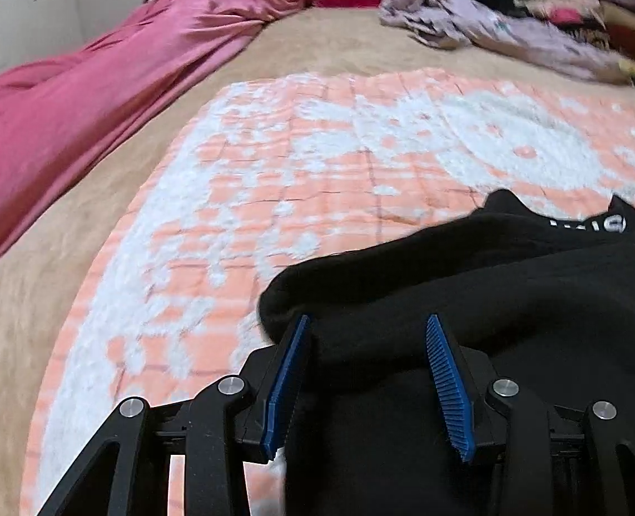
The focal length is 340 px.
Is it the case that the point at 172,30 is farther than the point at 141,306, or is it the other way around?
the point at 172,30

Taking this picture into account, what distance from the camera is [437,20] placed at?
0.629m

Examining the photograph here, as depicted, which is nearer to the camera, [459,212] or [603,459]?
[603,459]

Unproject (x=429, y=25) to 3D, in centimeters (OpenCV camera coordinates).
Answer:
(24.2, -54.0, 62.9)

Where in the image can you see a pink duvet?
(61, 108)

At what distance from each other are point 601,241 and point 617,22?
1.671m

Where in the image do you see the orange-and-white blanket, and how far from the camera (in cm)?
(367, 153), 31.1 cm

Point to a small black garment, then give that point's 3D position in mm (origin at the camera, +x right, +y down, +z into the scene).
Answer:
[562,308], at (118, 27, 135)

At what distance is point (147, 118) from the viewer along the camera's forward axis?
18.63 inches

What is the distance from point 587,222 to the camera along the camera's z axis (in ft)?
0.660

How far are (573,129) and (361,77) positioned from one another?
32.3cm

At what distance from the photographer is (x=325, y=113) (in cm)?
38.1

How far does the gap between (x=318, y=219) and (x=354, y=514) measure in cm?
19.5

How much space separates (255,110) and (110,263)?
0.915 feet

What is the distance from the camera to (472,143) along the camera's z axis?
1.029ft

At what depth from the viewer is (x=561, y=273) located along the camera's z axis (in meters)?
0.156

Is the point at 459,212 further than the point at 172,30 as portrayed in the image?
No

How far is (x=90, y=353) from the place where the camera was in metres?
0.191

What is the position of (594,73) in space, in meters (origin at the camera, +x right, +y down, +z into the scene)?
(0.615, -0.421, 0.499)

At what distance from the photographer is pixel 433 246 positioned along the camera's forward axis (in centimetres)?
19.3
